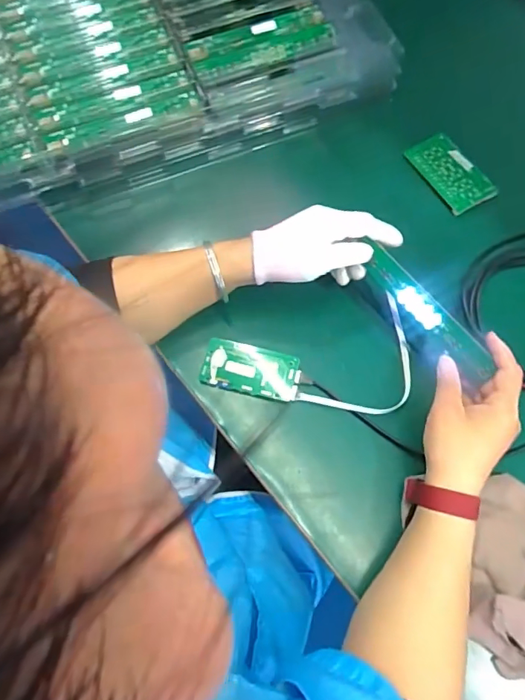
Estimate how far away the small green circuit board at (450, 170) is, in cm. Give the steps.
Opposite edges: (423, 140), (478, 205)
Physical size ~ 10.3 cm
Size in pixels = sqrt((478 - 423)**2 + (205 - 140)**2) = 85 px
Focal length ~ 480 px
Depth = focal length * physical size / size in pixels = 480 * 10.3 / 85 = 58.2 cm
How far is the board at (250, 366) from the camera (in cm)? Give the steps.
Opposite edges: (203, 360), (298, 383)
Physical size ~ 10.0 cm
Size in pixels = sqrt((298 - 203)**2 + (383 - 360)**2) = 98 px
Depth = focal length * physical size / size in pixels = 480 * 10.0 / 98 = 49.0 cm
